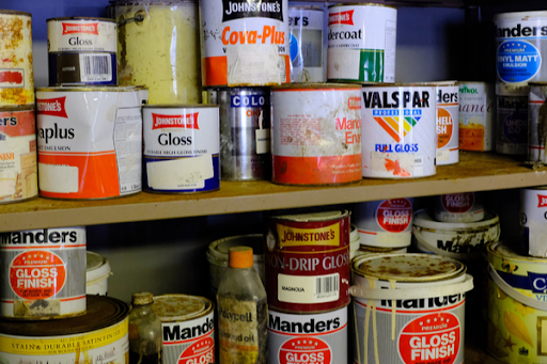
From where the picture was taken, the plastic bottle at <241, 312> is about 1.38m away.
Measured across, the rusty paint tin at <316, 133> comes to 0.14m.
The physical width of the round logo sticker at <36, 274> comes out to 0.07m.
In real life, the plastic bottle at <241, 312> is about 0.17m long.
